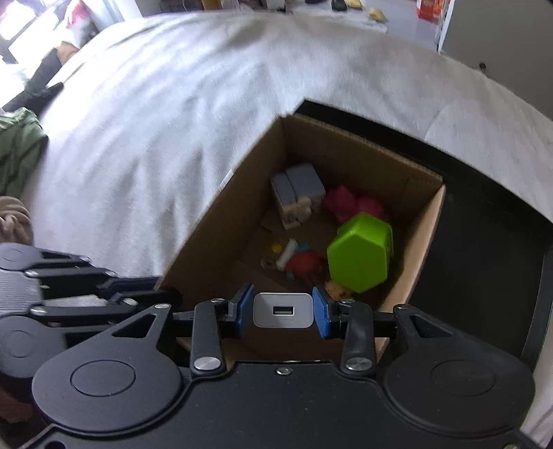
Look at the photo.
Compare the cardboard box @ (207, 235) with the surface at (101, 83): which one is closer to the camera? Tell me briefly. Looks like the cardboard box @ (207, 235).
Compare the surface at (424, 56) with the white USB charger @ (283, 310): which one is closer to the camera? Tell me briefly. Looks like the white USB charger @ (283, 310).
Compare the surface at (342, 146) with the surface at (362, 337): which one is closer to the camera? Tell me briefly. Looks like the surface at (362, 337).
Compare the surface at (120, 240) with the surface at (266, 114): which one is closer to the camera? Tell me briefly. Looks like the surface at (120, 240).
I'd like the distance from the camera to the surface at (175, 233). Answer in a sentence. I'd estimate 290 millimeters.
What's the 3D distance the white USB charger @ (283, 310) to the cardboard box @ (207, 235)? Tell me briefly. Roughly 102 millimeters.
